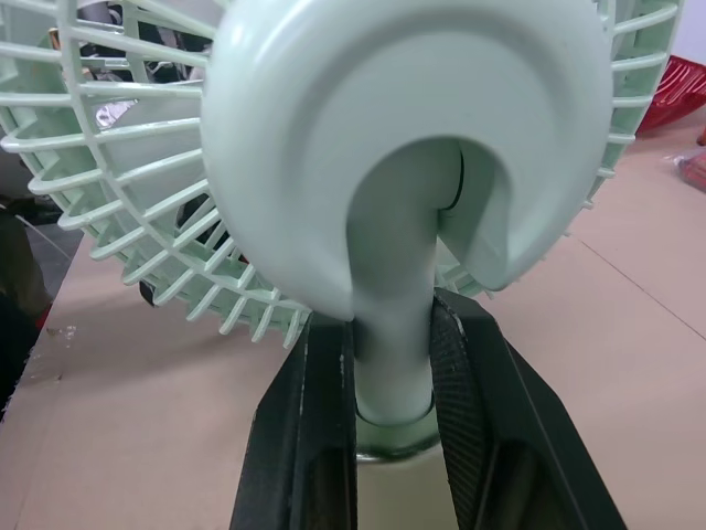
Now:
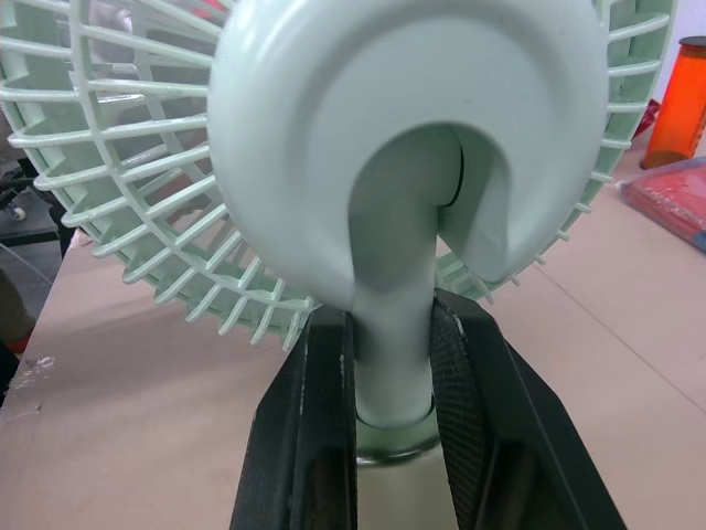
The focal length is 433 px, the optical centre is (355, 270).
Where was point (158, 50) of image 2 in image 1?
moved
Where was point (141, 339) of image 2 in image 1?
[163, 312]
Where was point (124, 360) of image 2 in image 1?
[144, 333]
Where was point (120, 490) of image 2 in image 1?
[138, 468]
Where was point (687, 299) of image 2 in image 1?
out of view
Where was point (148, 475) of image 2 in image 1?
[167, 453]
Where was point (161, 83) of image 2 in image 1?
moved
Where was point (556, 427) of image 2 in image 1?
on the gripper
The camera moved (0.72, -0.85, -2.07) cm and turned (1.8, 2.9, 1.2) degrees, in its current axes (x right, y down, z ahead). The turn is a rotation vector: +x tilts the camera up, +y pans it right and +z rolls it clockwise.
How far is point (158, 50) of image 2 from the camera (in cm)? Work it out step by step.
Match in image 1: it moved, so can't triangulate
Depth by eye ≈ 7.1 cm
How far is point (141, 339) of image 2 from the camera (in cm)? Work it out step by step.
Match in image 1: (163, 312)
Lens distortion: small
Corrected for the turn = (163, 312) rotated by (-1.8, -2.9, -1.2) degrees = (136, 331)
Disparity in y = 331 - 339 = -8 px, too small to triangulate
Depth by eye ≈ 31.6 cm
